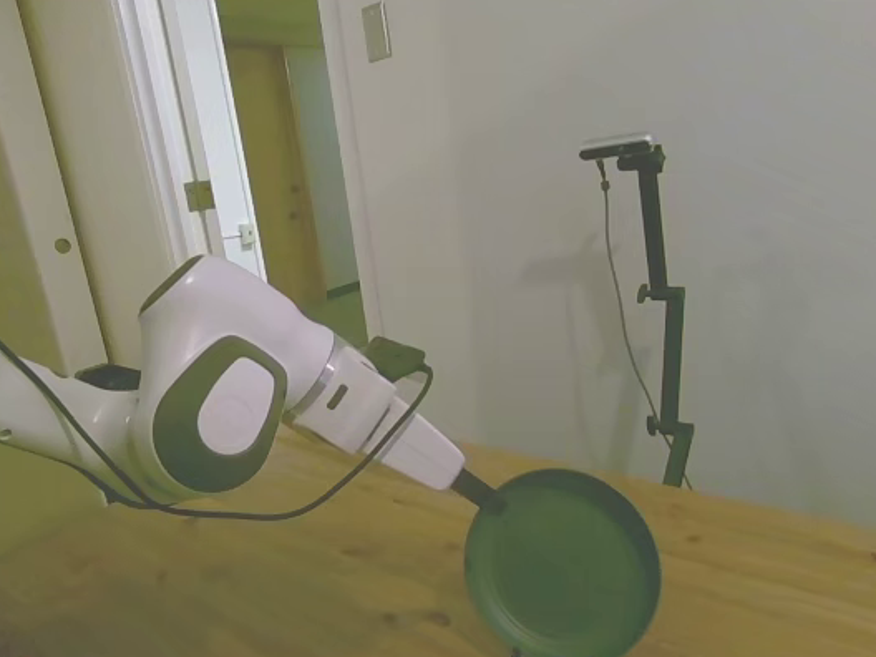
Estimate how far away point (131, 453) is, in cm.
46.3
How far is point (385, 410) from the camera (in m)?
0.51
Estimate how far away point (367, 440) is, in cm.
50.3
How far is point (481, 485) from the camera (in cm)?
58.9
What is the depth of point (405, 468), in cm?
50.1
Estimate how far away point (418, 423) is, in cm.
50.3
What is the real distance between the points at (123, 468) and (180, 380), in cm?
9.6
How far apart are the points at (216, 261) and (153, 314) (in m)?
0.06
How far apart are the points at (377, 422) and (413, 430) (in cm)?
2.9
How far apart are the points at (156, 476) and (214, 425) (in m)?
0.06
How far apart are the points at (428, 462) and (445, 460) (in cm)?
1.4
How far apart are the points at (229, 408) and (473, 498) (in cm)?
24.7
